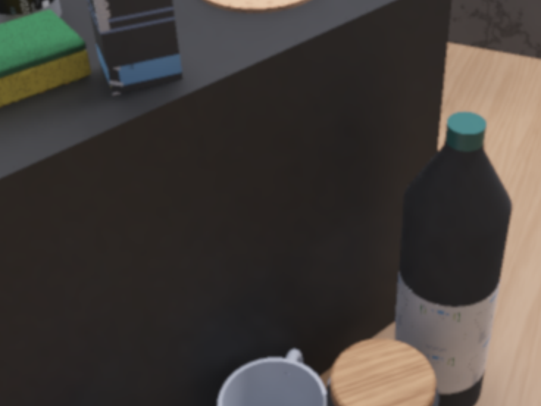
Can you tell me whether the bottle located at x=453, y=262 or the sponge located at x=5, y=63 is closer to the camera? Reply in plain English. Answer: The sponge is closer.
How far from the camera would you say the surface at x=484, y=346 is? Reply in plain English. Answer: Looks like 757mm.
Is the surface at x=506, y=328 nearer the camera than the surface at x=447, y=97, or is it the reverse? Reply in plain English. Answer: The surface at x=506, y=328 is nearer the lens.
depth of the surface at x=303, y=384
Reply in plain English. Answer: The camera is 748mm from the surface at x=303, y=384.
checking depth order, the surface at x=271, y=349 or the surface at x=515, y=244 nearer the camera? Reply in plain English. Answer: The surface at x=271, y=349, by the look of it.
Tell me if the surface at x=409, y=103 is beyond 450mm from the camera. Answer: Yep
